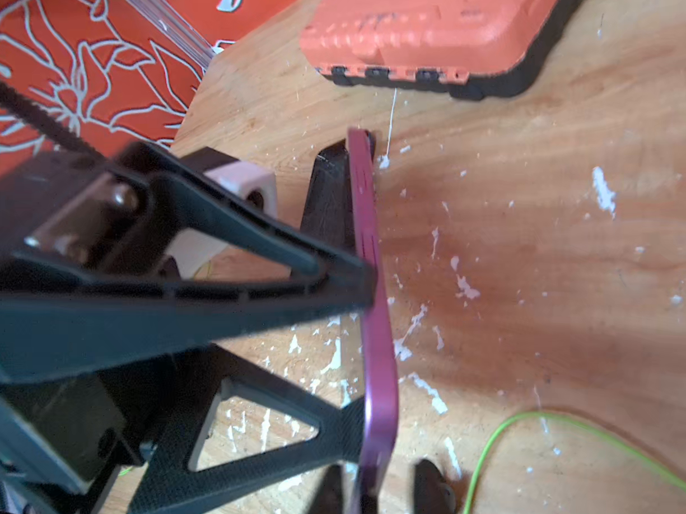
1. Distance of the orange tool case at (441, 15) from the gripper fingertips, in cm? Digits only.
27.1
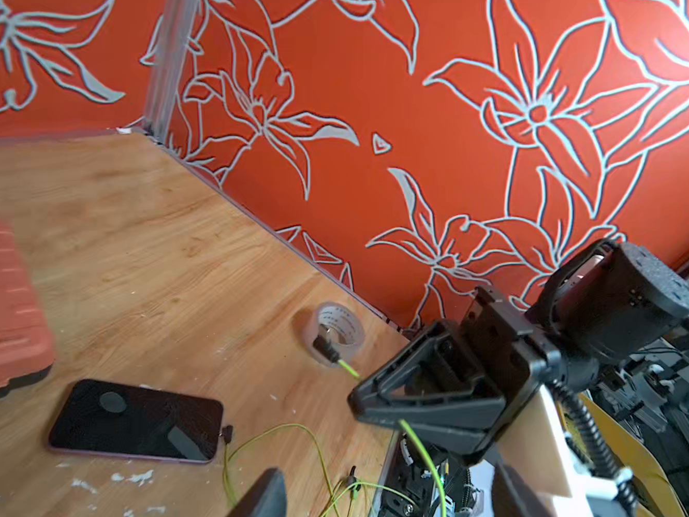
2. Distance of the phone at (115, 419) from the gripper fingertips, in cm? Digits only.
38.7
